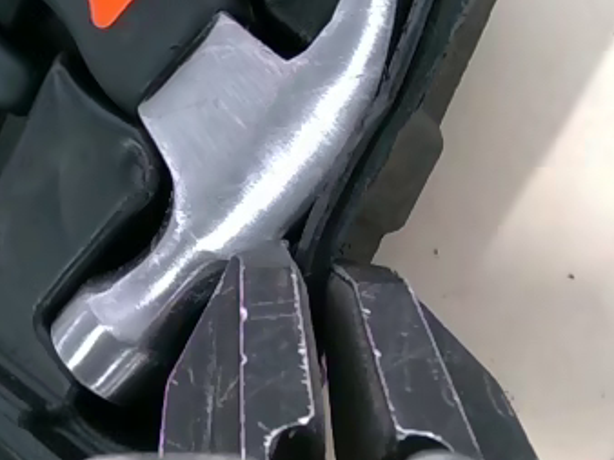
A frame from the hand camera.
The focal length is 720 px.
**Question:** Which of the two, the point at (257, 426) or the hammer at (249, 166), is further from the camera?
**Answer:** The hammer at (249, 166).

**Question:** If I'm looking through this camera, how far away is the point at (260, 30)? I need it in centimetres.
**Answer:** About 12.4 centimetres.

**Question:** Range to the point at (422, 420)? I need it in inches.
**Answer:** About 2.6 inches.

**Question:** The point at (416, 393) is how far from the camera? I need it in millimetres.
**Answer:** About 69 millimetres.

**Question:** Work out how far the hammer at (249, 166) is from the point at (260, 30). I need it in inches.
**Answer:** About 1.3 inches.

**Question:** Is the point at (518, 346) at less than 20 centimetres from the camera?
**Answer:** Yes.

